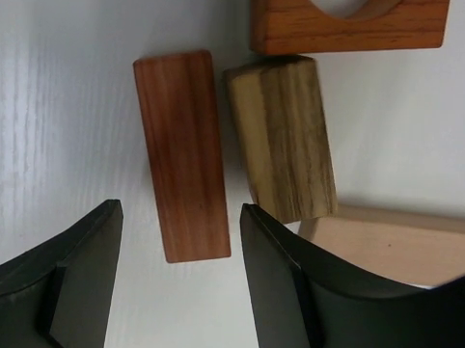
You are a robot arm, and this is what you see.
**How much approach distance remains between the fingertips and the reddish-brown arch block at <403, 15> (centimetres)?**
3.2

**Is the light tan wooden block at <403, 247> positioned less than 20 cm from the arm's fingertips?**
Yes

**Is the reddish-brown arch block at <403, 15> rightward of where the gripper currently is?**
Yes

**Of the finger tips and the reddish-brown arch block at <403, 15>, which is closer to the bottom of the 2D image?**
The finger tips

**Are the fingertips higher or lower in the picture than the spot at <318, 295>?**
Higher

